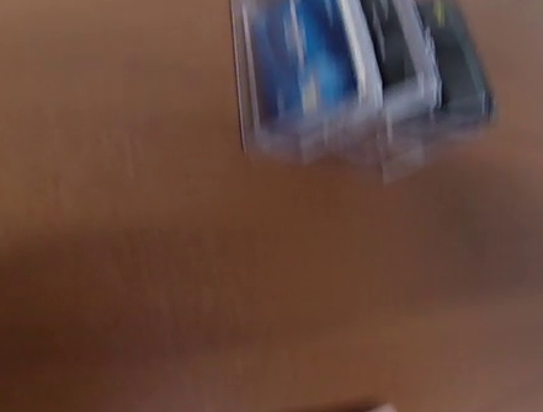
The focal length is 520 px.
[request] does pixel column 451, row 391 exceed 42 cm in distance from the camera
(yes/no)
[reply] No.
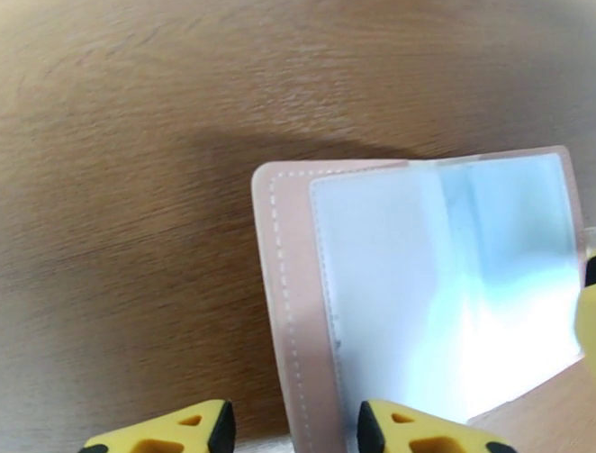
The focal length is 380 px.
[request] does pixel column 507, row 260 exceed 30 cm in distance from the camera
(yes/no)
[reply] No.
